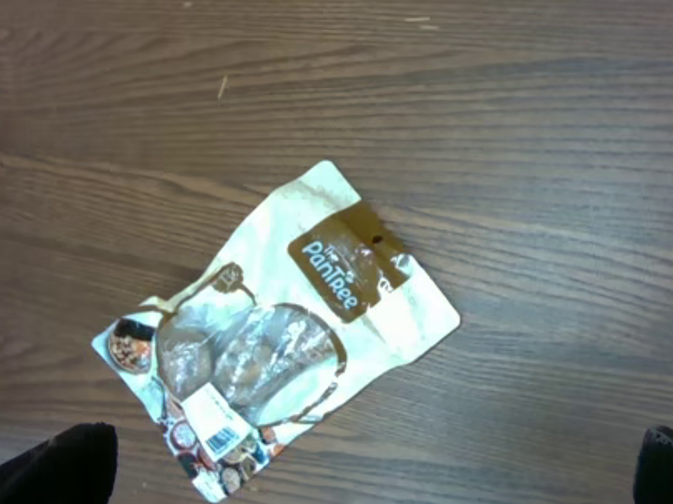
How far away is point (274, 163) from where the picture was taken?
16.88 inches

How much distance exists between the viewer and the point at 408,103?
398 mm

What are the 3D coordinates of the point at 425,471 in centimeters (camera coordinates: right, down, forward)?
(6.0, 14.7, 35.7)

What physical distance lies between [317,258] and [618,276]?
19.9 centimetres

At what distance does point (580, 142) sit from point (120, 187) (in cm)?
37.0

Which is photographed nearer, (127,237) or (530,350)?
(530,350)

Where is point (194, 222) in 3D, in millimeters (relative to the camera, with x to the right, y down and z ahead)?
(-114, -24, 446)

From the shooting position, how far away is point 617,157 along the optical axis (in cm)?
34.3

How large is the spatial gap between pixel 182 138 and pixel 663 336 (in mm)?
389

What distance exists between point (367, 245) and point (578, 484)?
20.5 cm

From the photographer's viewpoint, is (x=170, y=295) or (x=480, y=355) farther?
(x=170, y=295)

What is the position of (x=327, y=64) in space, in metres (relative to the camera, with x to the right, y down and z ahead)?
(-0.006, -0.147, 0.425)

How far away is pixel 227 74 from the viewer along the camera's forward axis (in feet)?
1.49

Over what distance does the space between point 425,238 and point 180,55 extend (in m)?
0.27

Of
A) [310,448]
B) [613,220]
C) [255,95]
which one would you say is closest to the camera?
[613,220]

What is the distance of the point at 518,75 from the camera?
0.37 metres

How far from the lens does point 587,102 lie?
0.35m

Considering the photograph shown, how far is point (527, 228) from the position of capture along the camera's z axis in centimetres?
35.7

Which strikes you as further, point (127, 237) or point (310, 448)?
point (127, 237)

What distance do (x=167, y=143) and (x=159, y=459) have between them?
0.26m

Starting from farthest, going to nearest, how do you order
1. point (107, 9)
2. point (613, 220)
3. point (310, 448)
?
point (107, 9) → point (310, 448) → point (613, 220)

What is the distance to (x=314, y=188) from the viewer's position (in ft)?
1.33

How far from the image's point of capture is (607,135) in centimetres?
34.8
